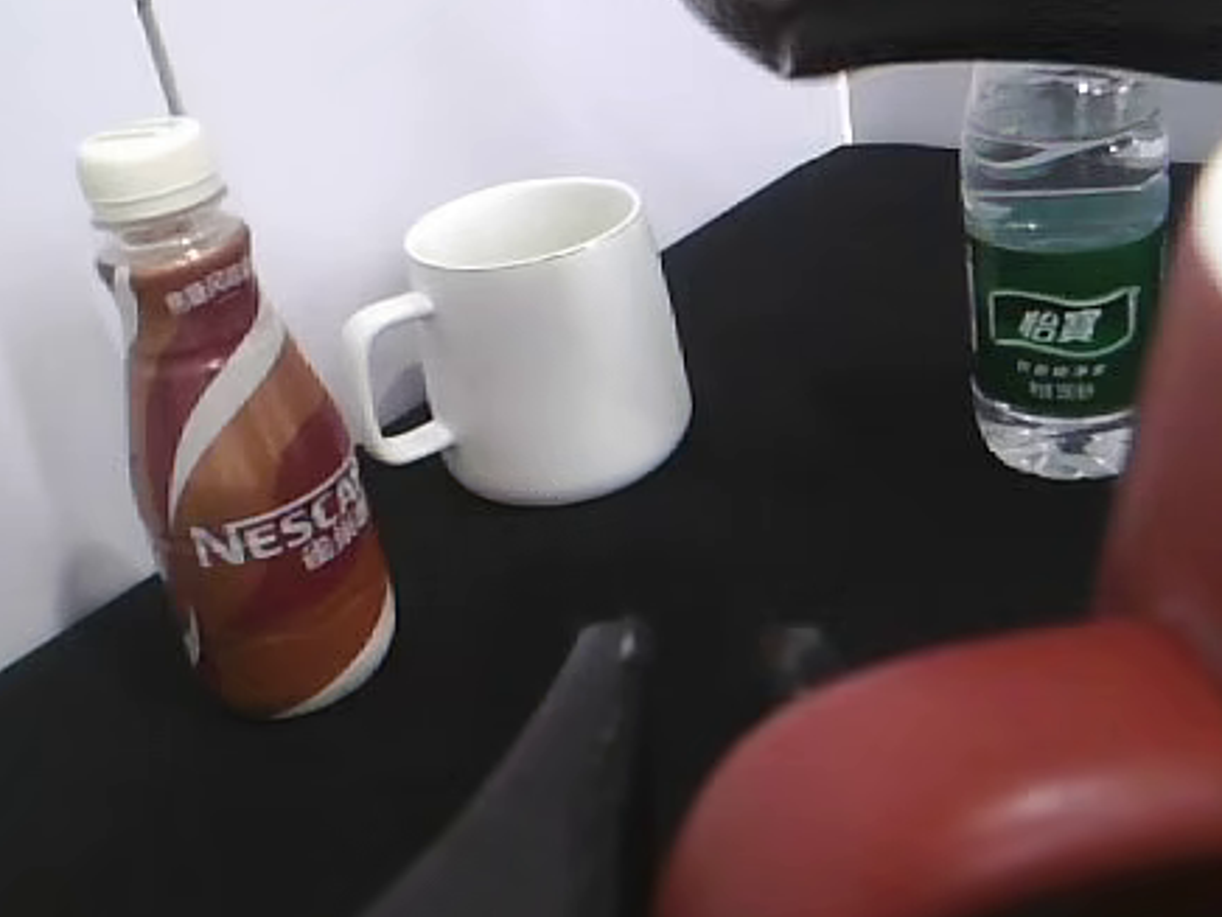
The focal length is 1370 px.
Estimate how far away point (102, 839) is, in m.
0.345
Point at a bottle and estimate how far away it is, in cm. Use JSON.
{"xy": [242, 466], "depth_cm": 35.0}
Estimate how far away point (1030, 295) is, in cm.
39.7
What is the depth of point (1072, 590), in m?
0.376
